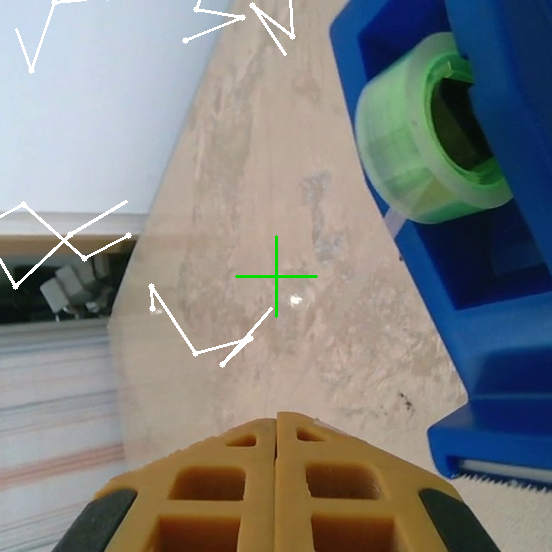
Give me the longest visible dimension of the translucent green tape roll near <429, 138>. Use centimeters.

~4.2 centimeters

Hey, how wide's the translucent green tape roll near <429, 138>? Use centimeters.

~2.8 centimeters

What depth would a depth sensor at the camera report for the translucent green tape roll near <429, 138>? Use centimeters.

~10.4 centimeters

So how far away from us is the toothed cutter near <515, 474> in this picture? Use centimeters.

~10.0 centimeters

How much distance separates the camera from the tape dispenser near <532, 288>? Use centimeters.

~11.2 centimeters

